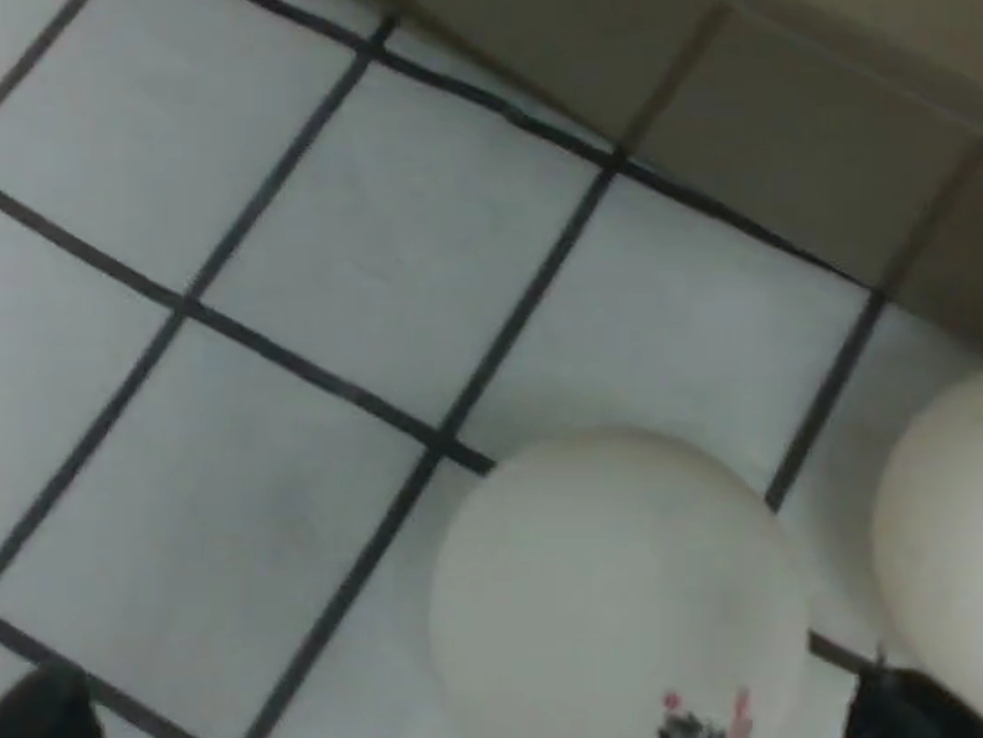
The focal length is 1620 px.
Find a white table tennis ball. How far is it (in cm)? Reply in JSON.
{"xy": [614, 609], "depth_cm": 16.0}
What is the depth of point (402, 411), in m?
0.21
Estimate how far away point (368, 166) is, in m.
0.23
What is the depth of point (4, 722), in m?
0.10
